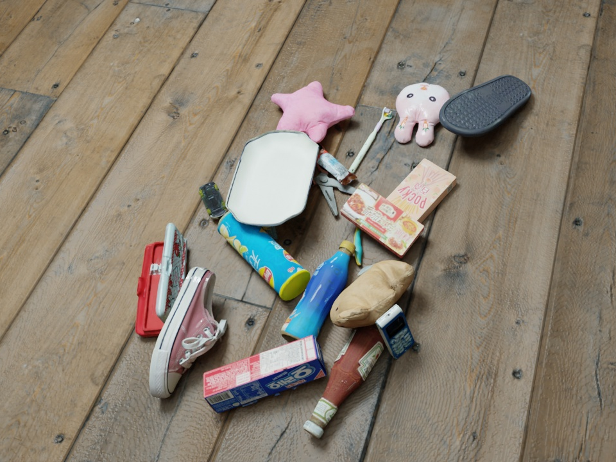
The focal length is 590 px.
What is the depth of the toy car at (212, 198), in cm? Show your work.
Edge pixels: (205, 183), (220, 218)
Actual size across the line of sight ≈ 7.9 cm
Size in the image = √((220 − 205)² + (218 − 183)²) = 38 px
Depth = focal length × actual size / size in the image = 590 × 7.9 / 38 = 122.7 cm
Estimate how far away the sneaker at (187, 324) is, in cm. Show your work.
Edge pixels: (215, 274), (156, 397)
Actual size across the line of sight ≈ 24.4 cm
Size in the image = √((215 − 156)² + (397 − 274)²) = 136 px
Depth = focal length × actual size / size in the image = 590 × 24.4 / 136 = 105.9 cm
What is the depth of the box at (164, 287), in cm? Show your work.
Edge pixels: (173, 223), (149, 337)
Actual size across the line of sight ≈ 22.2 cm
Size in the image = √((173 − 149)² + (337 − 223)²) = 116 px
Depth = focal length × actual size / size in the image = 590 × 22.2 / 116 = 112.9 cm
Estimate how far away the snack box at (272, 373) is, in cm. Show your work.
Edge pixels: (204, 398), (322, 355)
Actual size across the line of sight ≈ 21.6 cm
Size in the image = √((322 − 204)² + (398 − 355)²) = 126 px
Depth = focal length × actual size / size in the image = 590 × 21.6 / 126 = 101.1 cm
